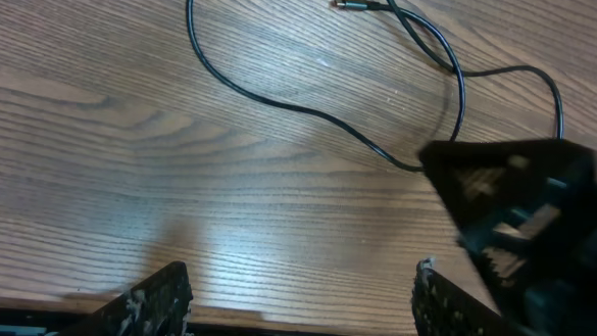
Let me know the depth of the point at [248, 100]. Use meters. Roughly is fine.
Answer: Roughly 0.29 meters.
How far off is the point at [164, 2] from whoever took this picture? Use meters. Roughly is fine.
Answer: Roughly 0.26 meters.
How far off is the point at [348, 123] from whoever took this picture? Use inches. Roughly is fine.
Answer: Roughly 13 inches.
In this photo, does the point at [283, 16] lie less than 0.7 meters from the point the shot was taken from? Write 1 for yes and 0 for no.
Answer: 1
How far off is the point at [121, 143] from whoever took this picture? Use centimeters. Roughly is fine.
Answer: Roughly 28 centimeters.
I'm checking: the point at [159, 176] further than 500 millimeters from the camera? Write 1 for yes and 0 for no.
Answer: 0
